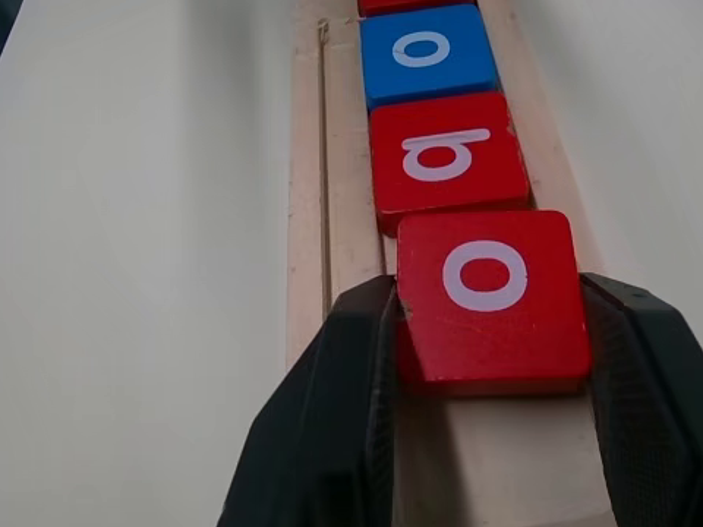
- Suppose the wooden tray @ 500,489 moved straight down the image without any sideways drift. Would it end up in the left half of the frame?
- No.
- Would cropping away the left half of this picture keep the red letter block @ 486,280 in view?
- Yes.
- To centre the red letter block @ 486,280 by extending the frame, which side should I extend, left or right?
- Right.
